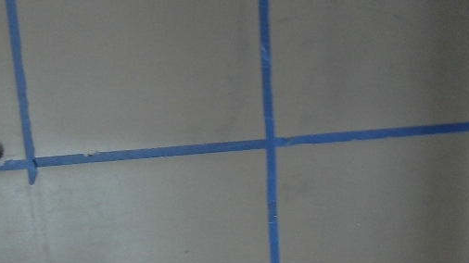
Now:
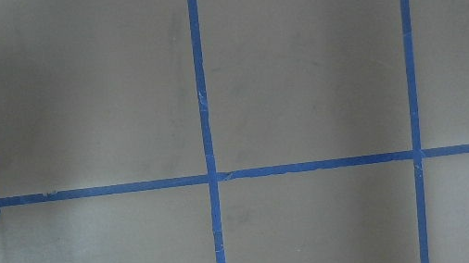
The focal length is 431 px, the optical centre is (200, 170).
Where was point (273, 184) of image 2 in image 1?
[337, 153]
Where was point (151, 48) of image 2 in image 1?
out of view
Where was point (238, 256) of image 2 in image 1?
[293, 229]
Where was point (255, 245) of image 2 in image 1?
[312, 218]
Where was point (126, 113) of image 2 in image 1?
[178, 67]
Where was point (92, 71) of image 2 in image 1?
[141, 18]
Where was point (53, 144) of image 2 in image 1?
[96, 100]
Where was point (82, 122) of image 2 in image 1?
[129, 76]
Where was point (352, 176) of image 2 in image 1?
[425, 147]
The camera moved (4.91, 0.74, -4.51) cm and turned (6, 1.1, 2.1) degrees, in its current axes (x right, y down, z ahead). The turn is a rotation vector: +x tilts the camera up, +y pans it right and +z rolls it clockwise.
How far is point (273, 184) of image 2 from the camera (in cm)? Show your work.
In image 1: (337, 153)
Lens distortion: small
Without the rotation = (337, 153) rotated by (-6, -1.1, -2.1) degrees = (328, 193)
Disparity in x = 328 - 273 = 55 px
Pixels from centre = 328 - 200 = 128 px
Depth = (focal length * move right - pixels from centre * move ahead) / disparity = (431 * 4.91 - 128 * (-4.51)) / 55 = (2116.21 - (-577.28)) / 55 = 2693.49 / 55 = 49.0 cm
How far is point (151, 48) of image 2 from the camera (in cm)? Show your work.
In image 1: out of view, so can't triangulate
Depth ~ 47.7 cm
